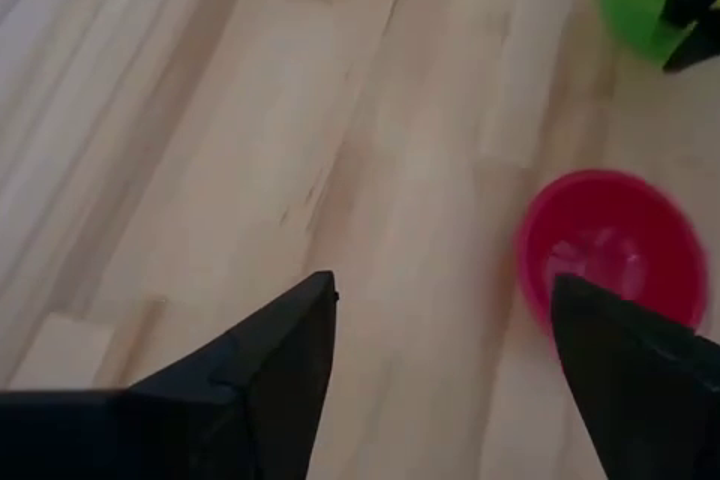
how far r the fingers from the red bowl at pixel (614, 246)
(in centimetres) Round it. 25 centimetres
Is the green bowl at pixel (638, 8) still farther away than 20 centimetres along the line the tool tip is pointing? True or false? true
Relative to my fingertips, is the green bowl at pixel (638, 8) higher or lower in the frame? higher
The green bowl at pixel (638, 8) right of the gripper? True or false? true
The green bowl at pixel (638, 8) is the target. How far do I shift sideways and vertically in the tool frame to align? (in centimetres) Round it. 16 centimetres to the right, 8 centimetres up
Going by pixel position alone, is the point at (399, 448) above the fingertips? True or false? false
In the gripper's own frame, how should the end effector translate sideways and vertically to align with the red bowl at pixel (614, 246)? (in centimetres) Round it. 13 centimetres to the right, 8 centimetres down
